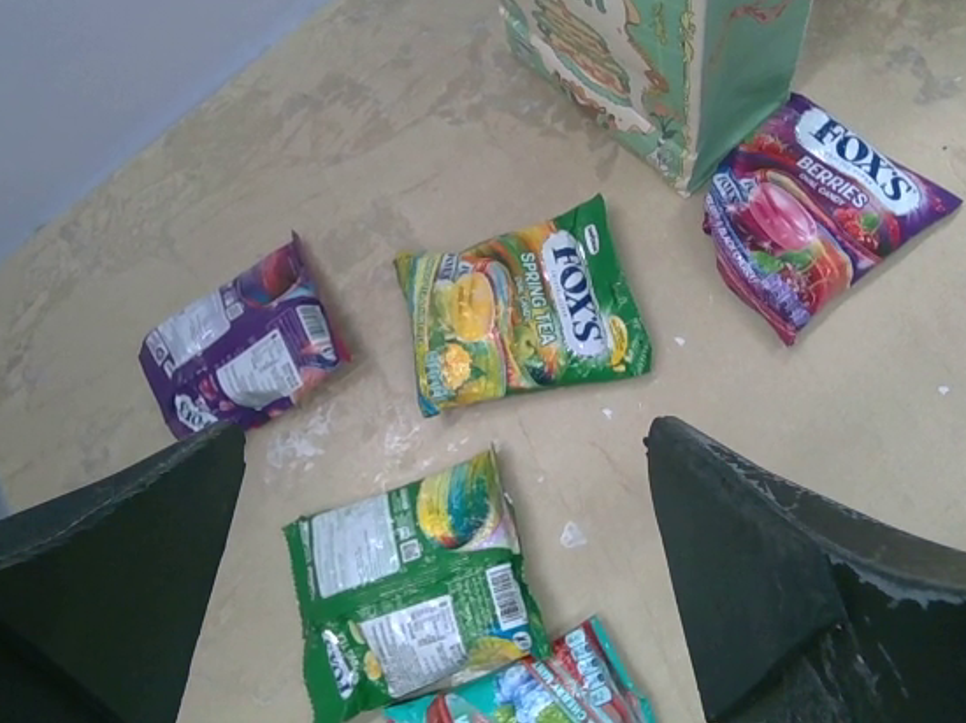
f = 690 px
Question: What's the approach-axis offset to the green packet seen at x=415, y=601 from the fingertips?
Answer: Roughly 73 mm

Question: Please say if the purple packet seen at x=245, y=351 is on the left or right of the tool.
Answer: Left

Question: Left or right of the claw is the green packet seen at x=415, y=601?
Answer: Left

Question: Need depth of the purple packet seen at x=245, y=351 from the camera.
Answer: Roughly 512 mm

